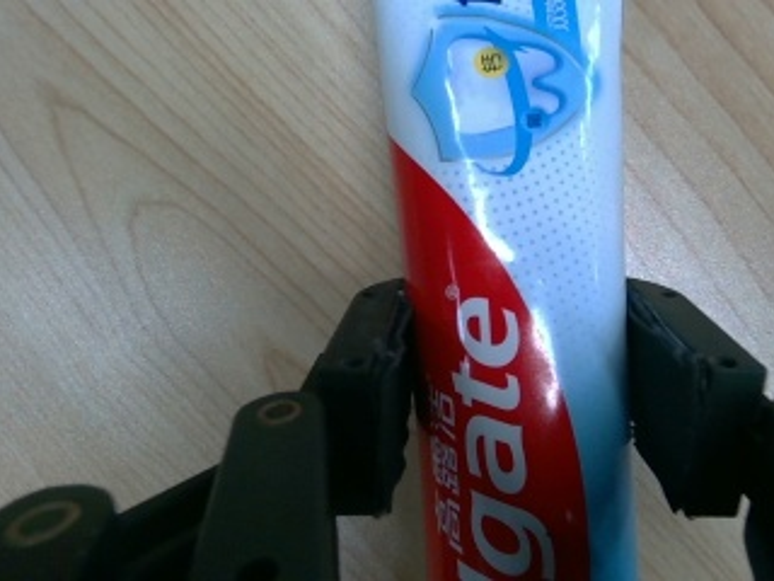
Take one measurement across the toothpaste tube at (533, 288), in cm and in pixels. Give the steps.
True size: about 3.3 cm
Edge pixels: (409, 292), (622, 286)
Size in pixels = sqrt((622 - 409)^2 + (292 - 286)^2) = 213 px
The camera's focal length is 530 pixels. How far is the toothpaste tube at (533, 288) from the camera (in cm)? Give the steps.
Depth = focal length * true size / size in pixels = 530 * 3.3 / 213 = 8.2 cm
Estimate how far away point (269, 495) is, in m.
0.053
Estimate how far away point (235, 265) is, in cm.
11.3
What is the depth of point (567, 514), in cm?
7.7
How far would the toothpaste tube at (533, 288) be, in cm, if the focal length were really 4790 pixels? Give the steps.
Depth = focal length * true size / size in pixels = 4790 * 3.3 / 213 = 74.2 cm
